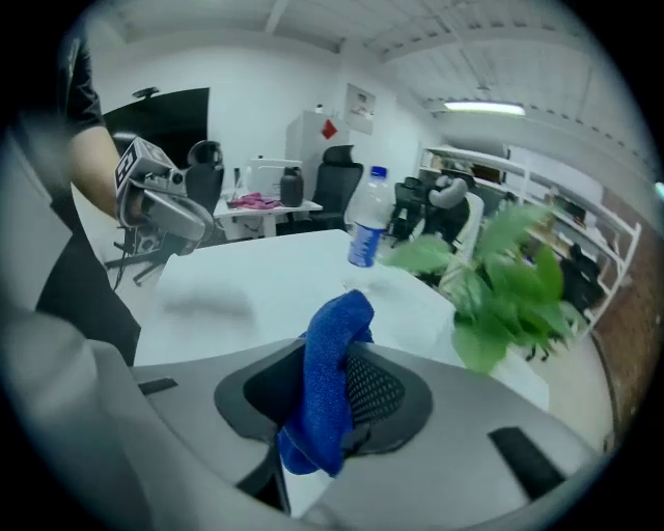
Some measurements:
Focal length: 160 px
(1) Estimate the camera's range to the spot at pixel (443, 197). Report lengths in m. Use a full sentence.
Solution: The distance from the camera to the spot at pixel (443, 197) is 0.926 metres.
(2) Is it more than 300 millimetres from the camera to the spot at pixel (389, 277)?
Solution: Yep
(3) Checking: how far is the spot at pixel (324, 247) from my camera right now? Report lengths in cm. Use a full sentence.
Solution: The distance from the camera to the spot at pixel (324, 247) is 48.5 centimetres.
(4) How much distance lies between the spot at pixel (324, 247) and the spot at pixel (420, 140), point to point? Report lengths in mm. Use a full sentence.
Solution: Taking depth into account, the spot at pixel (324, 247) and the spot at pixel (420, 140) are 3521 millimetres apart.
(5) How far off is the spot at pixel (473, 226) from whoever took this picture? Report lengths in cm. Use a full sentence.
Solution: The spot at pixel (473, 226) appears at a camera distance of 88.1 centimetres.
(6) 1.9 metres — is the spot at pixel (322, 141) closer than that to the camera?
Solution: Yep
